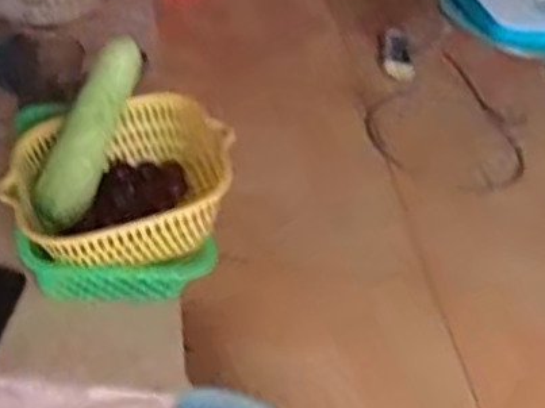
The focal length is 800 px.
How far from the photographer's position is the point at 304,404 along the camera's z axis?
4.197 feet

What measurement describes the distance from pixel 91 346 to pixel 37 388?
0.07 metres

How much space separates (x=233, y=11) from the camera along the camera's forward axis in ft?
6.45

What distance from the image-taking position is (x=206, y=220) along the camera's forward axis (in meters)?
0.69

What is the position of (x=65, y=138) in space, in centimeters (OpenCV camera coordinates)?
(-19.3, -6.3, 73.7)

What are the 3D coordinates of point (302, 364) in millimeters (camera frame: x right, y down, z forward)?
(43, 256, 1318)

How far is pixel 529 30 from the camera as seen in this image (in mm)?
1593

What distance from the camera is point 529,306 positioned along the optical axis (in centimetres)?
143.1

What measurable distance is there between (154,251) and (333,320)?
0.71 meters

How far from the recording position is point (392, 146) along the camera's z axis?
176.2cm

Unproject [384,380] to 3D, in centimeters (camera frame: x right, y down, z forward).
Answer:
(16.4, 27.2, 130.1)

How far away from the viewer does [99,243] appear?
0.67 meters

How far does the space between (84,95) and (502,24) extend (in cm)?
103.8

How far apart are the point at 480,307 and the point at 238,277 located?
386 mm

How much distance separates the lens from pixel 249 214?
1.50 metres

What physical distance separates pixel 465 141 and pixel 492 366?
2.024 feet

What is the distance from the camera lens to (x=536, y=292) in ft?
4.79

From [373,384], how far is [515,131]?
2.511 feet

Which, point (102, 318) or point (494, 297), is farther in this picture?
point (494, 297)
